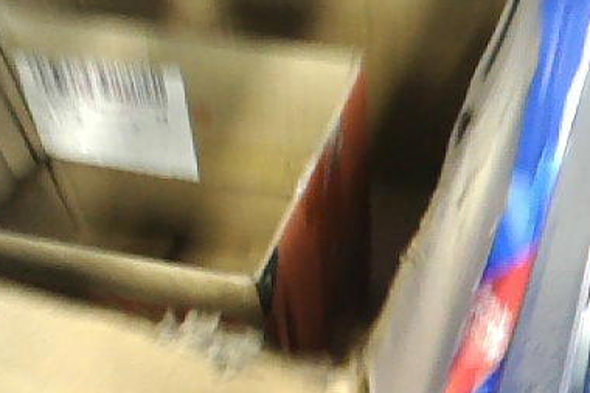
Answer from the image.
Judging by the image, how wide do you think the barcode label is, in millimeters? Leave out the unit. 98
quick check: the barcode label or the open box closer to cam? open box
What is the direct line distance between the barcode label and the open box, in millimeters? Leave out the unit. 252
